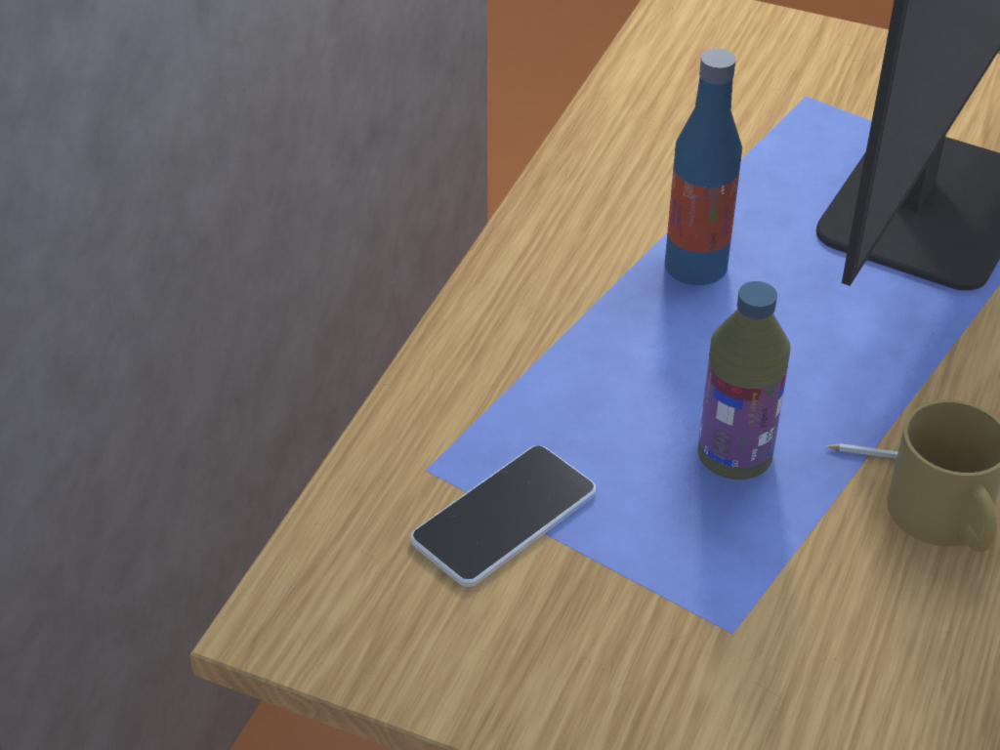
closest to lens, the phone at (502, 516) or the surface at (970, 84)	the phone at (502, 516)
the bottle at (705, 179) z distance from camera	1.52m
closer to camera (the surface at (916, 596) vs the surface at (955, 110))	the surface at (916, 596)
depth reading for the mug at (942, 493)	1.33m
distance camera to the surface at (637, 407)	1.48m
